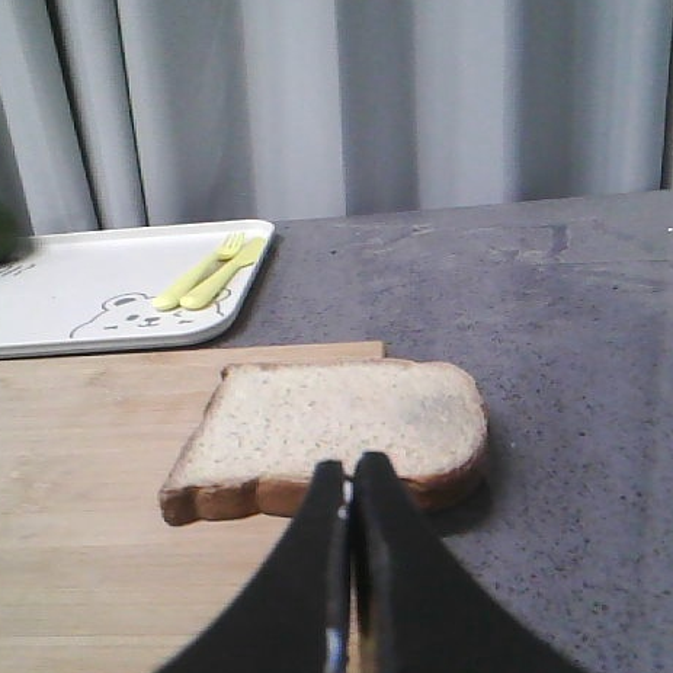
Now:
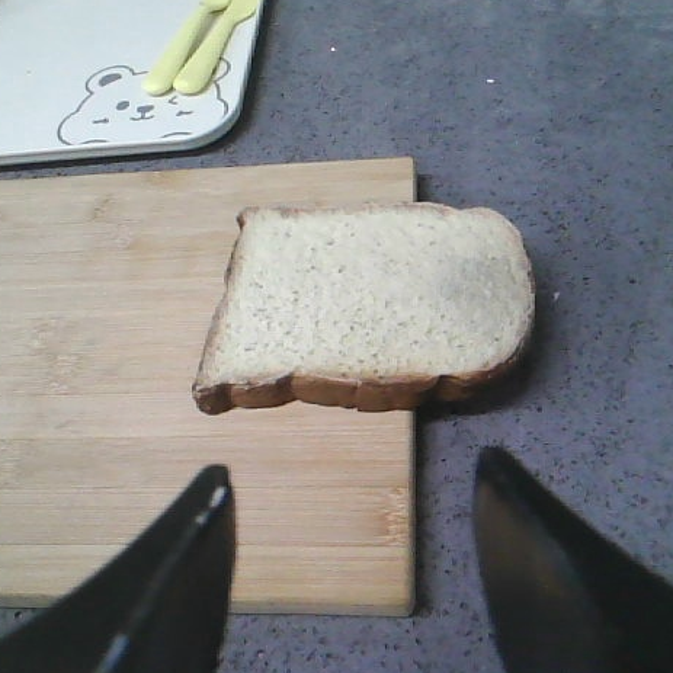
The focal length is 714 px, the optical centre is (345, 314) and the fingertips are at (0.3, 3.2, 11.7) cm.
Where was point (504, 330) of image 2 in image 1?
[459, 445]
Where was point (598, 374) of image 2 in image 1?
[554, 504]
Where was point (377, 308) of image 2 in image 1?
[342, 430]
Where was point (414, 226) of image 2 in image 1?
[380, 374]
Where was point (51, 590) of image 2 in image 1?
out of view
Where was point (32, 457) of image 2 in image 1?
out of view
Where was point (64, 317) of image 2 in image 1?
[46, 454]
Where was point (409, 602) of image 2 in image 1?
out of view
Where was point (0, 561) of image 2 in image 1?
out of view
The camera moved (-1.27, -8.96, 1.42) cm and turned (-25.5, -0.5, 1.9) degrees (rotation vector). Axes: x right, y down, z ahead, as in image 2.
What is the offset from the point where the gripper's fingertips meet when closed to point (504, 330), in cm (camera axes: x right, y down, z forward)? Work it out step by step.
Same point in image 1: (459, 445)
Lens distortion: small
With the camera's turn undone = (459, 445) rotated by (25.5, 0.5, -1.9) degrees = (467, 117)
Disparity in y = 117 - 330 = -213 px
Pixels from centre = 117 - 314 = -197 px
Depth = (focal length * move down - pixels from centre * move ahead) / disparity = (714 * (-8.96) - (-197) * 1.42) / (-213) = (-6397.44 - (-279.74)) / (-213) = -6117.7 / (-213) = 28.7 cm
Right of the camera = (x - centre x) * depth / focal length = (504 - 345) * 28.7 / 714 = 6.4 cm
Down from the camera = (y - centre y) * depth / focal length = (330 - 314) * 28.7 / 714 = 0.6 cm
From the fingertips = (right, down, depth) - fingertips = (6.4, 0.6, 28.7) - (0.3, 3.2, 11.7) = (6.1, -2.6, 17.0) cm
Between the fingers? no
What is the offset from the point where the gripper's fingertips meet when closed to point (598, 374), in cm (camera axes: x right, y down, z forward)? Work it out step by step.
Same point in image 1: (554, 504)
Lens distortion: small
With the camera's turn undone = (554, 504) rotated by (25.5, 0.5, -1.9) degrees = (559, 173)
Disparity in y = 173 - 374 = -201 px
Pixels from centre = 173 - 314 = -141 px
Depth = (focal length * move down - pixels from centre * move ahead) / disparity = (714 * (-8.96) - (-141) * 1.42) / (-201) = (-6397.44 - (-200.22)) / (-201) = -6197.22 / (-201) = 30.8 cm
Right of the camera = (x - centre x) * depth / focal length = (598 - 345) * 30.8 / 714 = 10.9 cm
Down from the camera = (y - centre y) * depth / focal length = (374 - 314) * 30.8 / 714 = 2.6 cm
From the fingertips = (right, down, depth) - fingertips = (10.9, 2.6, 30.8) - (0.3, 3.2, 11.7) = (10.6, -0.6, 19.1) cm
Between the fingers? no
